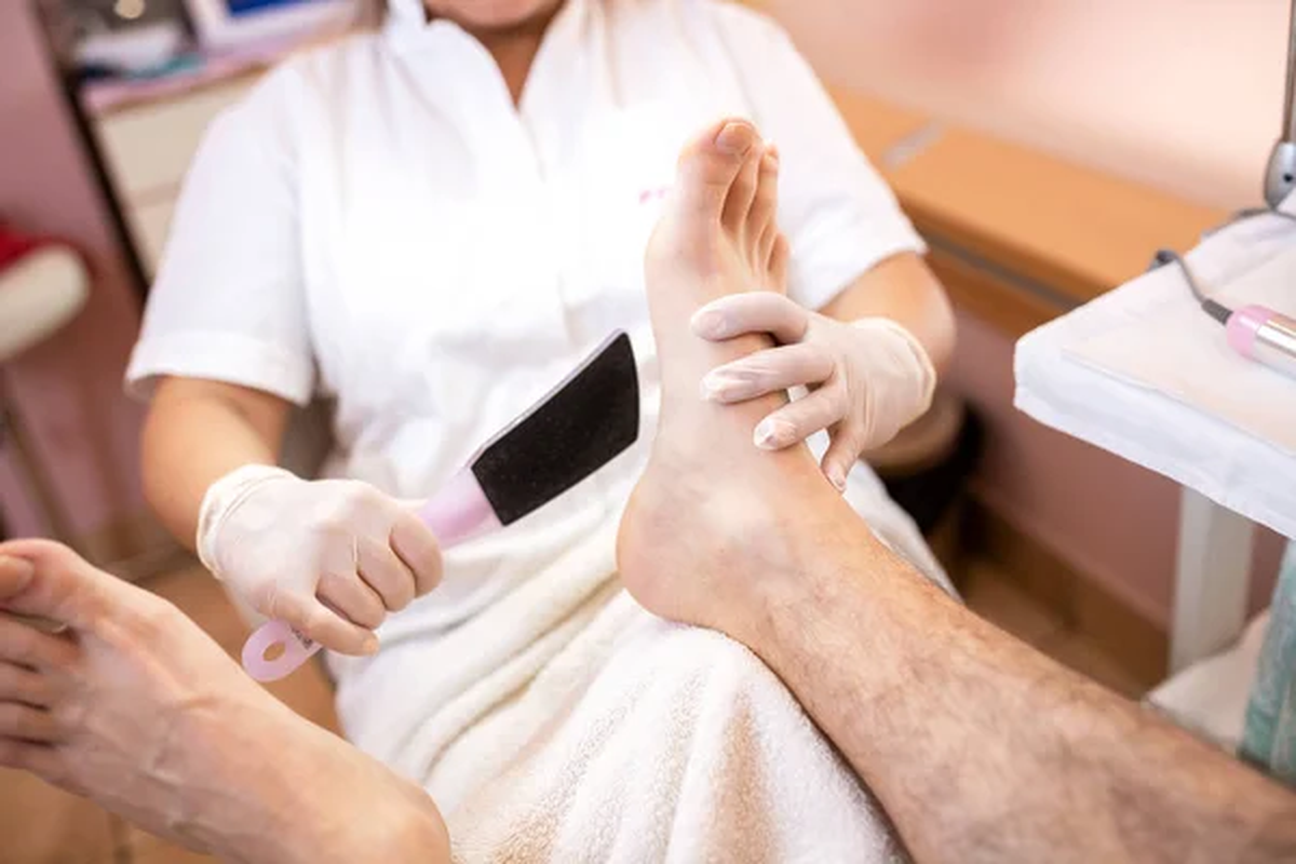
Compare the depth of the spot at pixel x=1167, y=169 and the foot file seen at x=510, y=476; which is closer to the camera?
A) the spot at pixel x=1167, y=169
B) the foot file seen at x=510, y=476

B

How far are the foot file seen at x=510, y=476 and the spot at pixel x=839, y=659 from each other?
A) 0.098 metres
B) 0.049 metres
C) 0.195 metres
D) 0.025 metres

C

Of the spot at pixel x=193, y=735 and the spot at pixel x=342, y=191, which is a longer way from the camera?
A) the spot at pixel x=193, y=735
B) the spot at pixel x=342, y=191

B

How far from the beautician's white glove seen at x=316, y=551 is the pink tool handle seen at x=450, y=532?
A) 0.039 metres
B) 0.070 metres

B

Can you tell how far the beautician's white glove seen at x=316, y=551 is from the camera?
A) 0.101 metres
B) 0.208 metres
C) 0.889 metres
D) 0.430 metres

C

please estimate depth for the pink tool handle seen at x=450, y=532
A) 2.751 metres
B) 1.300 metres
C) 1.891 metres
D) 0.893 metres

D

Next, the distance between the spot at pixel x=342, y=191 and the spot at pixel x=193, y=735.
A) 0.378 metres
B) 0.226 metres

A

